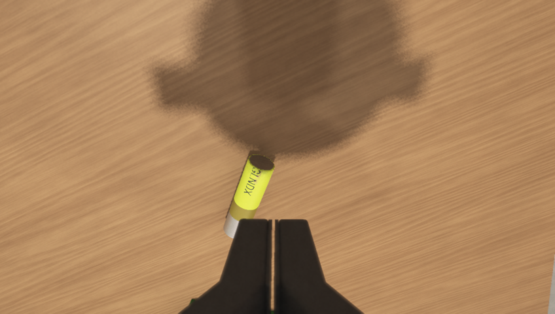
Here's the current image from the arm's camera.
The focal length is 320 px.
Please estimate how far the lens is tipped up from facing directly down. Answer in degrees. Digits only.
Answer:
34
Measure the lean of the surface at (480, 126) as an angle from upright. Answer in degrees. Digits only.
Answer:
90
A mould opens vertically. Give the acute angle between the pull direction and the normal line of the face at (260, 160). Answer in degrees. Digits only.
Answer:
90
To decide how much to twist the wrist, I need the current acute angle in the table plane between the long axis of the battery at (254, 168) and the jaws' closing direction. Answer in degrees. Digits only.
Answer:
71
